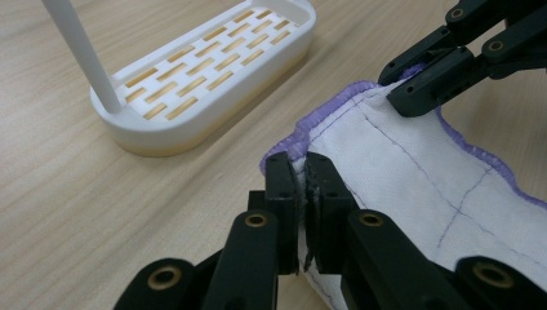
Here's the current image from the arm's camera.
how far past the spot at pixel (471, 32) is the spot at pixel (72, 98), depth-wise
=> 0.029 m.
0.3 m — is the spot at pixel (458, 237) closer than that to the camera? (Y/N)
=> Y.
I want to know how far the spot at pixel (328, 165) is from the camera.
=> 0.095 m.
Tell me how far into the scene the spot at pixel (125, 132) sits, measured from the camera.
=> 0.137 m.
Not the pixel distance, the real one: how far is the spot at pixel (123, 142) from the spot at pixel (125, 132)?
=> 0.013 m.
